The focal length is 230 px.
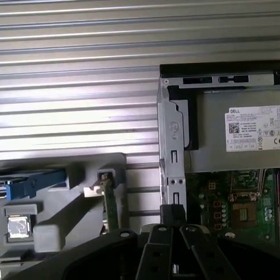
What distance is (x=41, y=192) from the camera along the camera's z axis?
15.03 inches

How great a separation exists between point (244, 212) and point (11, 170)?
0.385m

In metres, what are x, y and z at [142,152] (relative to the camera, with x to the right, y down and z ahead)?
(0.004, 0.020, 0.378)

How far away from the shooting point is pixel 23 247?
1.251ft

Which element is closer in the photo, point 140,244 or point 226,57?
point 140,244

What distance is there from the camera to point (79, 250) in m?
0.094

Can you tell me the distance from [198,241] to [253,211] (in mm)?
310

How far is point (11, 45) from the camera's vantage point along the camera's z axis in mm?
389

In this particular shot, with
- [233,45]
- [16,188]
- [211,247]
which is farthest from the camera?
[233,45]

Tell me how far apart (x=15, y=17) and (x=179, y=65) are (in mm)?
326

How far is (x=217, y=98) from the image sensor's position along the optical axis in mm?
218

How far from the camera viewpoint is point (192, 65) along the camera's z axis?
210 mm

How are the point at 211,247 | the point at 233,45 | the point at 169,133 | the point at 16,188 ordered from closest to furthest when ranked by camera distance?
the point at 211,247 → the point at 169,133 → the point at 16,188 → the point at 233,45

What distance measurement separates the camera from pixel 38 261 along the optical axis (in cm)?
37.3

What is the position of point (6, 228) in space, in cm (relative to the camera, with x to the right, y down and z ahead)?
(-21.8, 14.5, 38.4)

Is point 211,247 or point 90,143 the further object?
point 90,143

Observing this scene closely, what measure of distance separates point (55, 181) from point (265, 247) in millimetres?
279

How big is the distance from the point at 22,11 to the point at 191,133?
360 millimetres

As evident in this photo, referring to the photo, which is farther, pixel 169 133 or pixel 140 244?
pixel 169 133

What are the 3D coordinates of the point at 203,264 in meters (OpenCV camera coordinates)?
(0.023, 0.045, 0.081)

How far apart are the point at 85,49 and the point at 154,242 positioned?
13.87 inches

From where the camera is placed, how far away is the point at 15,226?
0.373 metres

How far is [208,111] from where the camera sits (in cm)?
21.9
